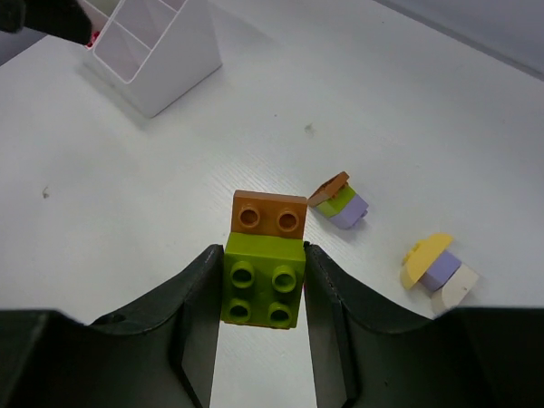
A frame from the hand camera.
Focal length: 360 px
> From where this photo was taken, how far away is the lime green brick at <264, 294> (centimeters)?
That's 13.6 cm.
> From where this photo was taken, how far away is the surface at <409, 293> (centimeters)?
That's 36.7 cm.
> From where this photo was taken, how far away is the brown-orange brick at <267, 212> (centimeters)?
That's 14.8 cm.
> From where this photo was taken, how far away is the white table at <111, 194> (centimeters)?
That's 44.7 cm.
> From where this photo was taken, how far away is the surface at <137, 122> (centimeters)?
That's 49.5 cm.
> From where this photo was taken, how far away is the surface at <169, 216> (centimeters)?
That's 42.8 cm.
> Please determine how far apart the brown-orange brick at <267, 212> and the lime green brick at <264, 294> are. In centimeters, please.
Straight line: 3.3 cm.
